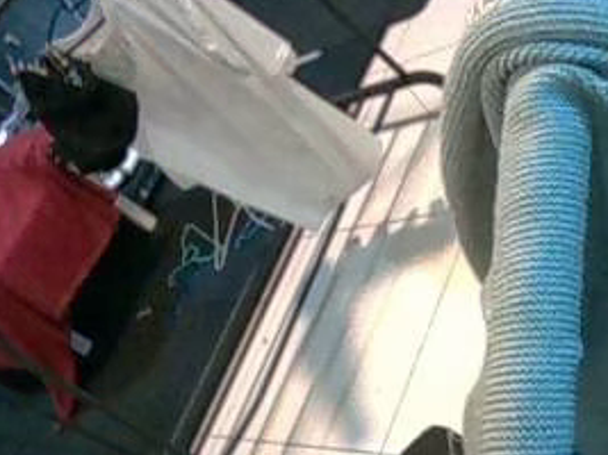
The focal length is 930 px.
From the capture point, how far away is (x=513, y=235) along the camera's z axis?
0.246 feet

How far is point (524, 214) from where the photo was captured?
7.5cm

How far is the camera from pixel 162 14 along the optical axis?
1.446 metres

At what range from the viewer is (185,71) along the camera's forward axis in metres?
1.513

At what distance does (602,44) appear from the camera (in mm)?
82
